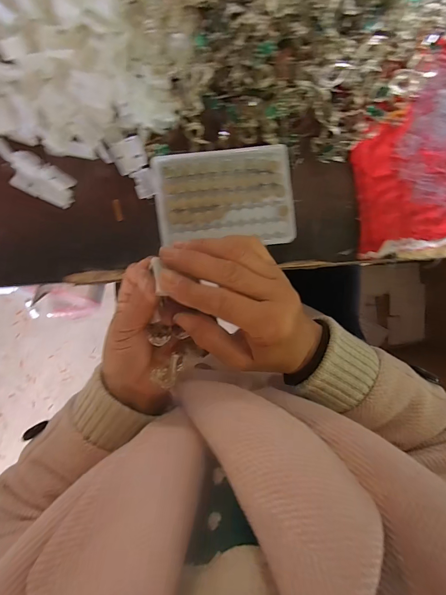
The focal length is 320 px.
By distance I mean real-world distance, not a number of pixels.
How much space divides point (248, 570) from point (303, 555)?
0.043 metres

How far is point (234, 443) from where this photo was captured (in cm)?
21.1

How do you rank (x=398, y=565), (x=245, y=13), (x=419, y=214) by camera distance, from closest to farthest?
(x=398, y=565) < (x=245, y=13) < (x=419, y=214)

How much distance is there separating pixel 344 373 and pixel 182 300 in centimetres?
15.3

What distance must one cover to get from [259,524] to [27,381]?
1.089 m

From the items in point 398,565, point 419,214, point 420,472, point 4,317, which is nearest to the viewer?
point 398,565

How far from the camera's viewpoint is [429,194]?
0.345 meters

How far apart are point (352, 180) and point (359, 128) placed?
0.160 ft

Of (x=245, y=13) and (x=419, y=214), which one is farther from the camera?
(x=419, y=214)

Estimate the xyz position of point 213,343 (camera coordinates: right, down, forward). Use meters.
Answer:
(-0.007, 0.034, 0.237)

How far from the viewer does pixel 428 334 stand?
1028 millimetres

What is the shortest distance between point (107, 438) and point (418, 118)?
1.421 feet

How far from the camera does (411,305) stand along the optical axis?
104.1cm

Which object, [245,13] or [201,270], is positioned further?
[245,13]

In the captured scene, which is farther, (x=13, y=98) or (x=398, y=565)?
(x=13, y=98)

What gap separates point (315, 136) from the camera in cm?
33.3

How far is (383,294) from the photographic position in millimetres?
1051

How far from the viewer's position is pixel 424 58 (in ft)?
1.042

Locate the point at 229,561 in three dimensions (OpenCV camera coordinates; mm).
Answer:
(4, 151, 184)

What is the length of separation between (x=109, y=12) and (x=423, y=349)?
1161mm

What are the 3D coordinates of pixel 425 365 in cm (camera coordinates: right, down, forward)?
(65.6, 22.2, 104.3)

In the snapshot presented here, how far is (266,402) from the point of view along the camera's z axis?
0.233m

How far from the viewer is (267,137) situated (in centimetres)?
30.6
